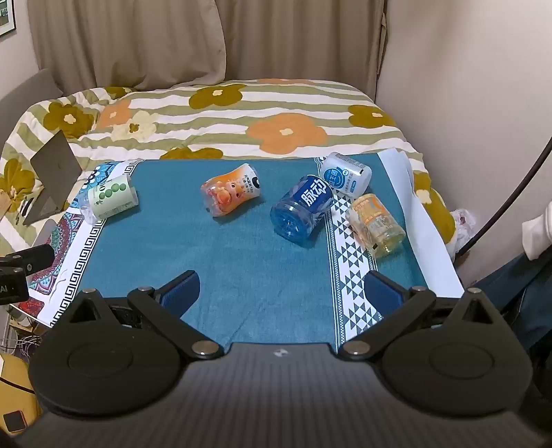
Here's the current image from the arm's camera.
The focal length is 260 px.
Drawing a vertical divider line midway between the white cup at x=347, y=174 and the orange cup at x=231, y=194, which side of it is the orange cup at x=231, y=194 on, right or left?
left

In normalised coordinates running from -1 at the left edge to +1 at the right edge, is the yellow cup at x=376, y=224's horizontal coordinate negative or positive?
positive

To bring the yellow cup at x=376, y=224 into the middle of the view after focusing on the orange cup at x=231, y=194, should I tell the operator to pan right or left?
right

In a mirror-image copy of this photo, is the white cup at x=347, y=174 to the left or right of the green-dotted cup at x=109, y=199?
left

